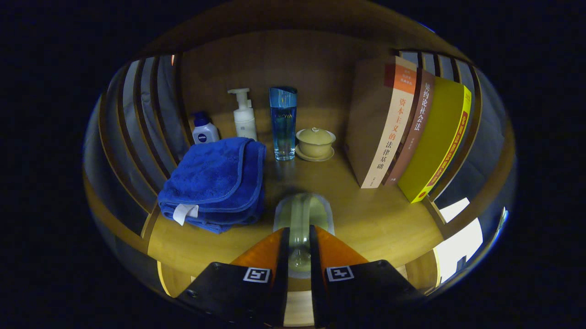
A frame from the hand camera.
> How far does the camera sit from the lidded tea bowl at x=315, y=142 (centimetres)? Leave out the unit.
28
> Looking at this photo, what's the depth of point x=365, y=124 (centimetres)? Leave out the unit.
24
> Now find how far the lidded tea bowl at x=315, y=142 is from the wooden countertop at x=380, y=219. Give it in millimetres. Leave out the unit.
198
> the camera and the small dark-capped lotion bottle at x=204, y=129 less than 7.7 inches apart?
no
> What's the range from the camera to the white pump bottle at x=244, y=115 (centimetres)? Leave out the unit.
27
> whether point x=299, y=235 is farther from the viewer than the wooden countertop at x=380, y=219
no
